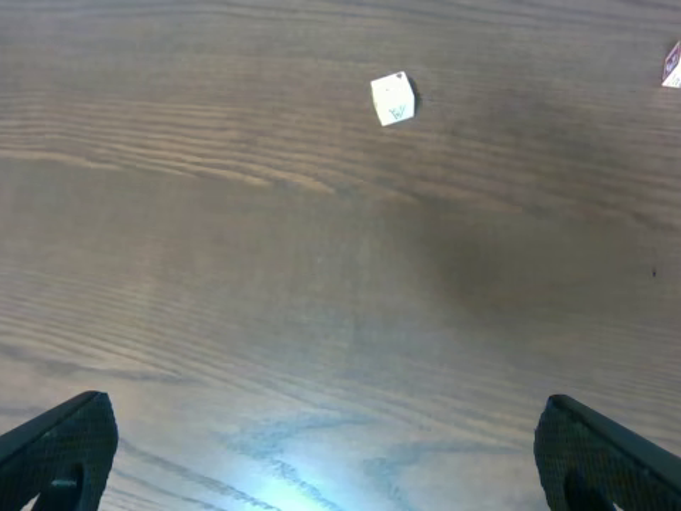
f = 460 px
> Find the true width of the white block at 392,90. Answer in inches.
1.3
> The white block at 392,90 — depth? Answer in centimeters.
39.8
